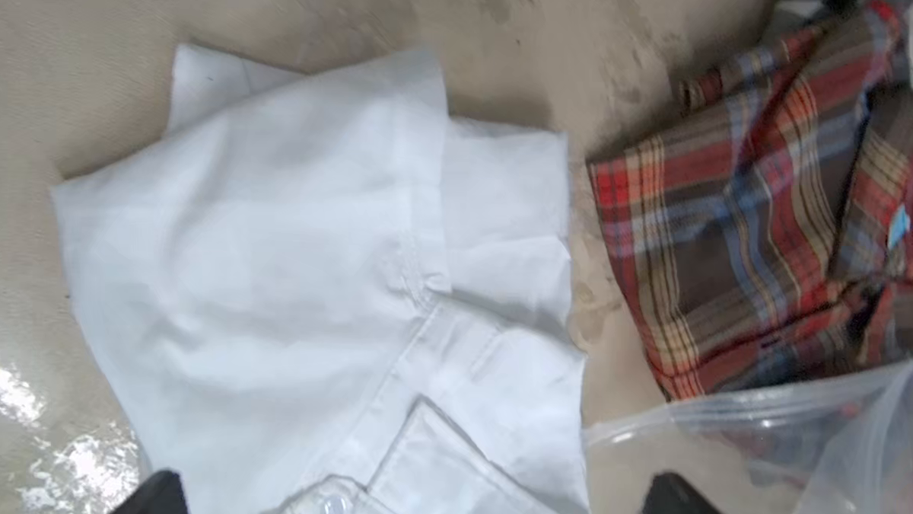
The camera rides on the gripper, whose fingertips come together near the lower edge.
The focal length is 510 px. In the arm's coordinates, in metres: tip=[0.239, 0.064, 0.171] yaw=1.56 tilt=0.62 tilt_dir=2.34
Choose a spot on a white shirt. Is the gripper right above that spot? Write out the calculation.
White shirt: pixel (317, 279)
Going straight down, the gripper lands at: (286, 325)
Error right in the picture ≈ 0.013 m
Error up in the picture ≈ 0.017 m
Picture right, in the arm's axes = (cos(yaw), sin(yaw)) = (cos(1.56), sin(1.56)) = (0.011, 1.000)
Picture up, in the arm's axes = (-sin(yaw), cos(yaw)) = (-1.000, 0.011)
Move = error right × picture right + error up × picture up = 0.013 × (0.011, 1.000) + 0.017 × (-1.000, 0.011) = (-0.017, 0.013) m
Target = tip + move = (0.239, 0.064) + (-0.017, 0.013) = (0.222, 0.077) m
Length of the move = √((-0.017)² + 0.013²) = 0.021 m
Lined up (within 0.02 m)? 0.021 ≥ 0.02, so no
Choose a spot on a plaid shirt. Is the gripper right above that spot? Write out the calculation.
Plaid shirt: pixel (766, 231)
Going straight down, the gripper lands at: (286, 325)
Error right in the picture ≈ 0.282 m
Error up in the picture ≈ 0.028 m
Picture right, in the arm's axes = (cos(yaw), sin(yaw)) = (cos(1.56), sin(1.56)) = (0.011, 1.000)
Picture up, in the arm's axes = (-sin(yaw), cos(yaw)) = (-1.000, 0.011)
Move = error right × picture right + error up × picture up = 0.282 × (0.011, 1.000) + 0.028 × (-1.000, 0.011) = (-0.025, 0.282) m
Target = tip + move = (0.239, 0.064) + (-0.025, 0.282) = (0.214, 0.346) m
Length of the move = √((-0.025)² + 0.282²) = 0.283 m
Lined up (within 0.02 m)? 0.283 ≥ 0.02, so no
